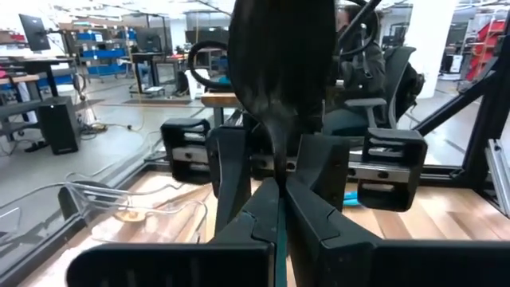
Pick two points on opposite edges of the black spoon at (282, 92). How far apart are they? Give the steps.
True size ≈ 3.6 cm
Edge pixels: (235, 92), (324, 92)
Size in the image = 324 − 235 = 89 px
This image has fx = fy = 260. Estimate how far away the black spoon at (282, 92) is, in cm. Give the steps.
Depth = focal length × true size ÷ size in the image = 260 × 3.6 ÷ 89 = 10.5 cm
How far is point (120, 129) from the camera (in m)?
3.613
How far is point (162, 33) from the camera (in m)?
4.791
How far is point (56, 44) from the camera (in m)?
3.602
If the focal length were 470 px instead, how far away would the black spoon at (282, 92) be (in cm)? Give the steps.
Depth = focal length × true size ÷ size in the image = 470 × 3.6 ÷ 89 = 19.0 cm
